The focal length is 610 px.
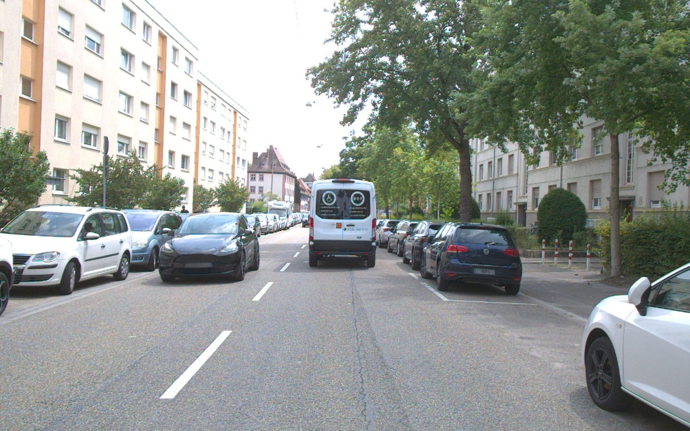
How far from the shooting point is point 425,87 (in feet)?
99.6

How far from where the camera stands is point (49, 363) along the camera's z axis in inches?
258

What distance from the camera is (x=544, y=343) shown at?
8.05 metres

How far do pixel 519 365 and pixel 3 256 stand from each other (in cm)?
770

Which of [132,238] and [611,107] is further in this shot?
[132,238]

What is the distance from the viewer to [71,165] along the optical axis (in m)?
34.6

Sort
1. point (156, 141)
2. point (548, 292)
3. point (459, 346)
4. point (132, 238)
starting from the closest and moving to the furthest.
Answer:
point (459, 346) → point (548, 292) → point (132, 238) → point (156, 141)

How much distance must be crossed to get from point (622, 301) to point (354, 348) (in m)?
3.07

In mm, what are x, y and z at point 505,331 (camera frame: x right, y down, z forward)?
(2259, 1553, 8636)

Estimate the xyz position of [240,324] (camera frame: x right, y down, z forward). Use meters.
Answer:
(-1.49, 1.49, 8.75)

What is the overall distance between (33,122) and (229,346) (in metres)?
28.5

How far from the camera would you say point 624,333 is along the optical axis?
497 cm

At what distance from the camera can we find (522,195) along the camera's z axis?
50.4 metres

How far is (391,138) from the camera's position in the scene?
56973 millimetres

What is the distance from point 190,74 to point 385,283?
47301 mm

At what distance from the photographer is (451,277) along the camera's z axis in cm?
1276

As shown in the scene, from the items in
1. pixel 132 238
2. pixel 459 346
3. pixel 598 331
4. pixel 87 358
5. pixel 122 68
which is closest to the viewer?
pixel 598 331

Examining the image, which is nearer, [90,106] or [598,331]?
[598,331]

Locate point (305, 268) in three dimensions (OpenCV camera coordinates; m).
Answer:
(-1.14, 1.46, 17.73)

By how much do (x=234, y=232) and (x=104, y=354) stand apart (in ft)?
32.8

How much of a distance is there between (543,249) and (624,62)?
11.8 m

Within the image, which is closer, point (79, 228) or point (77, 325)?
point (77, 325)

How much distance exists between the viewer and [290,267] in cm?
1837
